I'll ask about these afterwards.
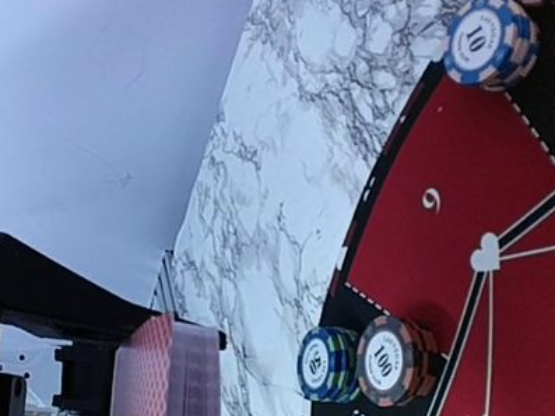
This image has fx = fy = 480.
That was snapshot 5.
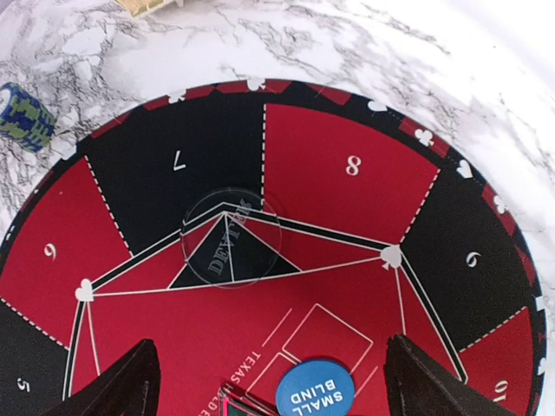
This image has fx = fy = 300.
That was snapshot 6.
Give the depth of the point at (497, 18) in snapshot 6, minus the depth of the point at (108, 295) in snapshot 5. 3.4 inches
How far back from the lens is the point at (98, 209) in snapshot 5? roughly 25.1 inches
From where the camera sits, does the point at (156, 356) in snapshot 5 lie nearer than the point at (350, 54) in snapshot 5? yes
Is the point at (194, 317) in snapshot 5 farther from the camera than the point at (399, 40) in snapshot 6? yes
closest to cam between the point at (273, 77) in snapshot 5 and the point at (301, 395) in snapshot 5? the point at (301, 395) in snapshot 5
